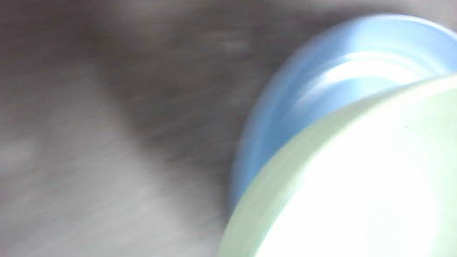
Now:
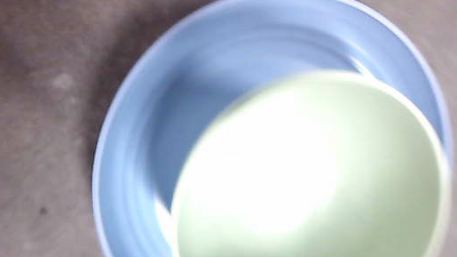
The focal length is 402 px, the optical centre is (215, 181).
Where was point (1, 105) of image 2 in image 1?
[166, 51]
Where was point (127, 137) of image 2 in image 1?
[274, 107]
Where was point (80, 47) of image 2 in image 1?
[246, 24]
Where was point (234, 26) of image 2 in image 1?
[380, 41]
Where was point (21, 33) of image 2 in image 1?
out of view
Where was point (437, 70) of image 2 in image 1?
out of view
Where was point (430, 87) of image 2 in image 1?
out of view
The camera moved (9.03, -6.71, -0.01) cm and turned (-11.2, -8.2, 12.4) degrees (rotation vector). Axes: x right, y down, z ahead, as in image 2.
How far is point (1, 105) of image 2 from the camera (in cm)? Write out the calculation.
Match in image 1: (166, 51)
Lens distortion: small
Without the rotation = (166, 51) rotated by (11.2, 8.2, -12.4) degrees = (184, -31)
Parallax in x = 184 - 1 = 183 px
Pixels from centre = 184 - 215 = -31 px
Depth = (focal length × move right - pixels from centre × move ahead) / parallax = (402 × 9.03 - (-31) × (-0.01)) / 183 = (3630.06 - 0.31) / 183 = 3629.75 / 183 = 19.8 cm
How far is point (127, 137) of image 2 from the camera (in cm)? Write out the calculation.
Match in image 1: (274, 107)
Lens distortion: small
Without the rotation = (274, 107) rotated by (11.2, 8.2, -12.4) degrees = (312, 0)
Parallax in x = 312 - 127 = 185 px
Pixels from centre = 312 - 215 = 97 px
Depth = (focal length × move right - pixels from centre × move ahead) / parallax = (402 × 9.03 - 97 × (-0.01)) / 185 = (3630.06 - (-0.97)) / 185 = 3631.03 / 185 = 19.6 cm
